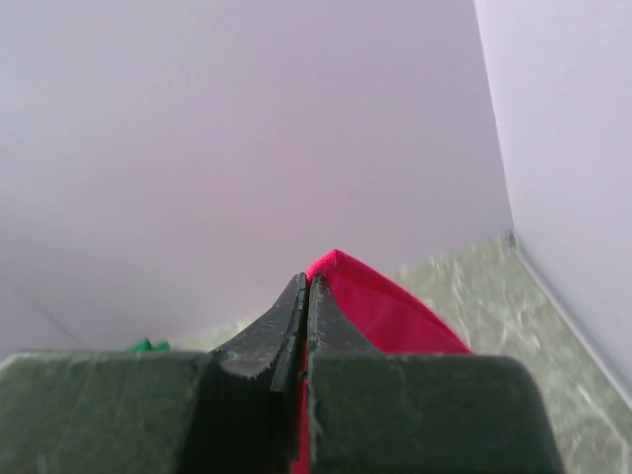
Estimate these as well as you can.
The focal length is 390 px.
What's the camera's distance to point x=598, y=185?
approximately 47.6 centimetres
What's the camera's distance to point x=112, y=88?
approximately 71.1 centimetres
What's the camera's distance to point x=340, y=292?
approximately 16.7 centimetres
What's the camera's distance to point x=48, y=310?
approximately 101.1 centimetres
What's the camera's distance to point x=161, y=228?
approximately 88.0 centimetres
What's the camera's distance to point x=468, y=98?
approximately 73.5 centimetres
